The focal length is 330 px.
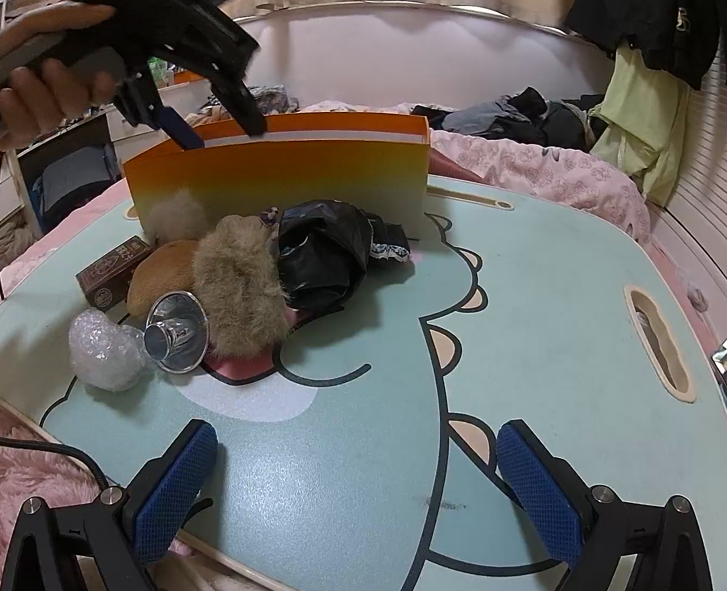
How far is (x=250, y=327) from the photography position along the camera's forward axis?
0.122 m

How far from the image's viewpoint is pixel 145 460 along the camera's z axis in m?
0.093

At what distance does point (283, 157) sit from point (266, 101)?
4.324ft

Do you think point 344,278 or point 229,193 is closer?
point 344,278

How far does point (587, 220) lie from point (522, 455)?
296 millimetres

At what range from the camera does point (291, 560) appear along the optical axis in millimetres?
72

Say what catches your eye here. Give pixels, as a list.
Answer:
- fragile clear glass cup (179, 333)

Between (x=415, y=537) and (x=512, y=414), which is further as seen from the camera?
(x=512, y=414)

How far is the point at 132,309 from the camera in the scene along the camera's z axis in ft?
0.442

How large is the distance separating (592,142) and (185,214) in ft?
3.916

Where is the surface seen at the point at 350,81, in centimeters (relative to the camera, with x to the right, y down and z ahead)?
(-4.7, -91.1, 120.0)

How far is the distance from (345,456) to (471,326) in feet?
0.283

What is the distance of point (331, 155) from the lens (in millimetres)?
180

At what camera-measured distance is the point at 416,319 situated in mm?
156

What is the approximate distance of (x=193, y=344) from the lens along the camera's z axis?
12.2 cm

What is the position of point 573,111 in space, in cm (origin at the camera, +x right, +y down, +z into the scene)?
(71.1, -65.0, 83.8)

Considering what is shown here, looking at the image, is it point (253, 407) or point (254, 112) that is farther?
point (254, 112)

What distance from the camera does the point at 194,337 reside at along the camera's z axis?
123mm
